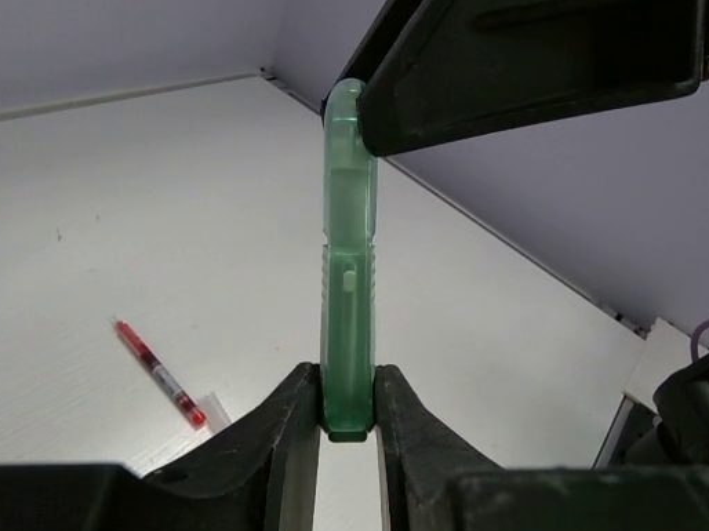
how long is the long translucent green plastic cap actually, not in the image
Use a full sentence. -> End to end, the long translucent green plastic cap spans about 8.4 centimeters.
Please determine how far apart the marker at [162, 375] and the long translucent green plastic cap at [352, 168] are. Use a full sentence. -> In the real scene, the marker at [162, 375] and the long translucent green plastic cap at [352, 168] are separated by 34.4 centimeters, point to point.
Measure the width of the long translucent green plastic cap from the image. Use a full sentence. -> The real-world width of the long translucent green plastic cap is close to 1.1 centimeters.
